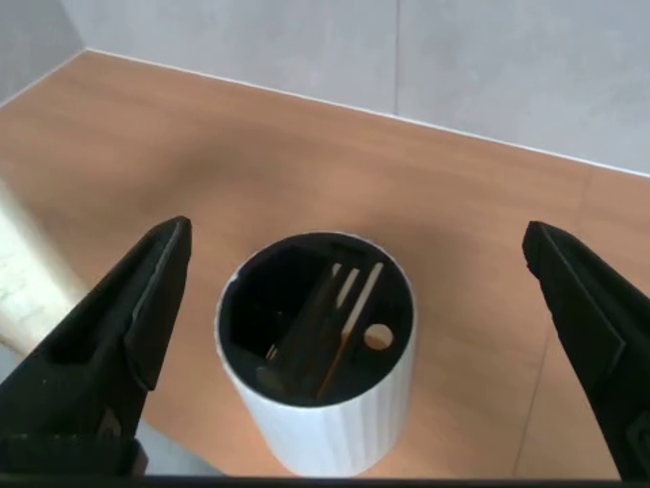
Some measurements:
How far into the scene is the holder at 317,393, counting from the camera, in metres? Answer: 0.292
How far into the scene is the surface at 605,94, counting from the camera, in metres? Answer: 0.551
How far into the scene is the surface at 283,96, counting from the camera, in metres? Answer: 0.834
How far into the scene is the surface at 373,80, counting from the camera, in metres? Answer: 0.723
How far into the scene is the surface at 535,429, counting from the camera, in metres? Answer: 0.442
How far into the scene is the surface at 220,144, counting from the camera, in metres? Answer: 0.817
